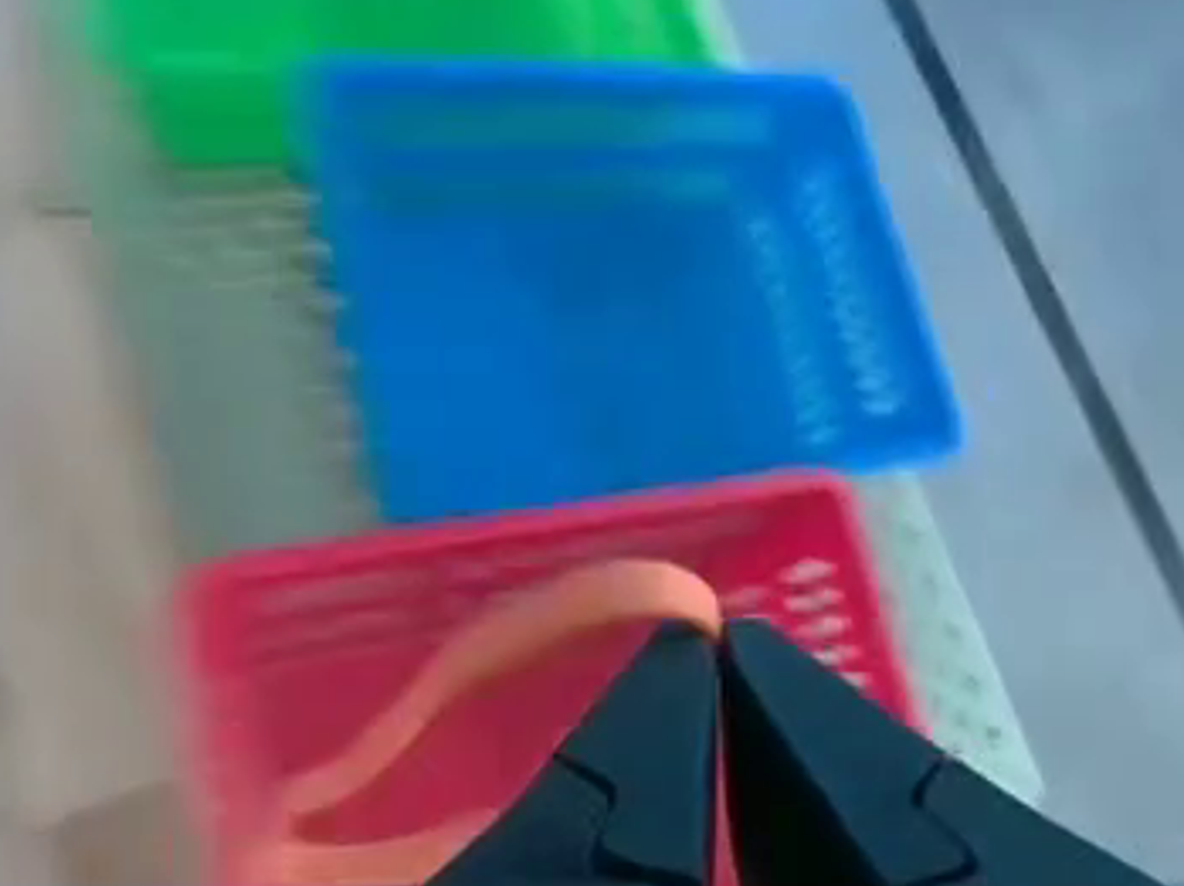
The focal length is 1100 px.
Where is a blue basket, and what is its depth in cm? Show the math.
Pixel: (632, 314)
Edges: (341, 295), (894, 232)
Span in the image = √((894 - 341)² + (295 - 232)²) = 557 px
Physical span ≈ 14.4 cm
Distance from the camera = focal length · physical span / span in the image = 1100 · 14.4 / 557 = 28.4 cm
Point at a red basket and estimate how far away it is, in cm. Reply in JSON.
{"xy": [317, 619], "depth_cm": 20.6}
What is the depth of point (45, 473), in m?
0.367
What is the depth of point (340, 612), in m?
0.208
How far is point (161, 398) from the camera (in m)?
0.391
